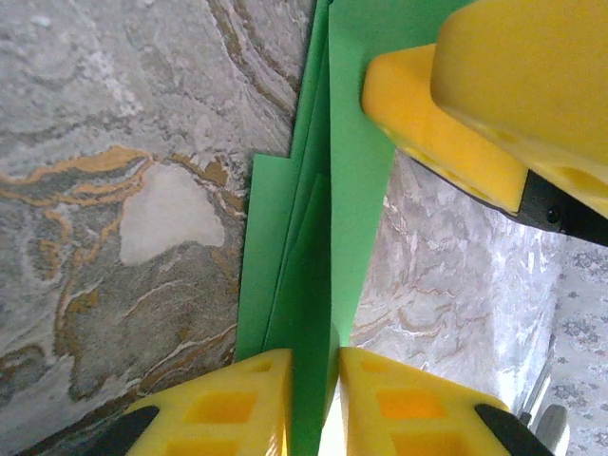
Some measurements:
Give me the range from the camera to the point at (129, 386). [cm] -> 6.8 cm
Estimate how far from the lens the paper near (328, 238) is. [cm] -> 10.3 cm
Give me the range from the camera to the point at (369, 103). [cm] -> 10.3 cm
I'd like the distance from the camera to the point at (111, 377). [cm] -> 6.5 cm
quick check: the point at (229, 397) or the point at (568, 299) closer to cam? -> the point at (229, 397)
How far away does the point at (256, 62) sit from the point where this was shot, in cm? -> 7.9 cm
